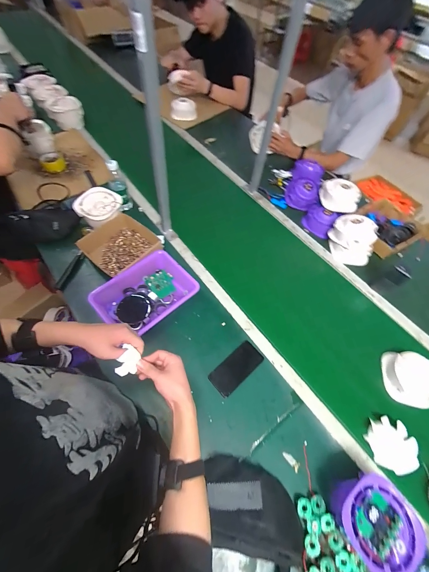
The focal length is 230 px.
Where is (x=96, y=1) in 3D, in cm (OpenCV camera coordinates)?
(-75.0, -180.9, 147.9)

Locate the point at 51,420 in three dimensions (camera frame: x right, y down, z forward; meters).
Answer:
(-0.193, 0.160, 0.276)

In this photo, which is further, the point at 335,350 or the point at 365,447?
the point at 335,350

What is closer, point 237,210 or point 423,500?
point 423,500

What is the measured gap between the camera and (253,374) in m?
0.652

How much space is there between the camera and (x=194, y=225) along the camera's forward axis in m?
1.244

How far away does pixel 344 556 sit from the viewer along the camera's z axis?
0.468 metres

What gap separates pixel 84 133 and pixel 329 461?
5.224 ft

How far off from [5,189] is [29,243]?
0.589 feet

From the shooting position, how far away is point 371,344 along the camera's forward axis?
0.717 m

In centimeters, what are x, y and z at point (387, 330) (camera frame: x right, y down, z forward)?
(54.8, 13.9, 73.7)

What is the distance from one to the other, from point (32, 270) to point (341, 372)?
4.935ft

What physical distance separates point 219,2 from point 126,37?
0.770 m

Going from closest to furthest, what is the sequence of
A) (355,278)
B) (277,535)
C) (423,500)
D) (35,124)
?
(277,535), (423,500), (355,278), (35,124)

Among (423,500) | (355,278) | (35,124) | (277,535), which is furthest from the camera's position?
(35,124)

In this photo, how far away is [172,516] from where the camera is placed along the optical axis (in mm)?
310

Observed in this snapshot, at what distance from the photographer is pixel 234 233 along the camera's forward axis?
1185 mm

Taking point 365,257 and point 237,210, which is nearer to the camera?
point 365,257

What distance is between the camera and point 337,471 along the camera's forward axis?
55.0 centimetres

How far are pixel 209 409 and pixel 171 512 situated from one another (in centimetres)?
28.9

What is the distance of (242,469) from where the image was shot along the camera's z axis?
1.723 feet

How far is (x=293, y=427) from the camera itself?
0.597m

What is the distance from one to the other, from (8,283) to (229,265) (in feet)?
4.425
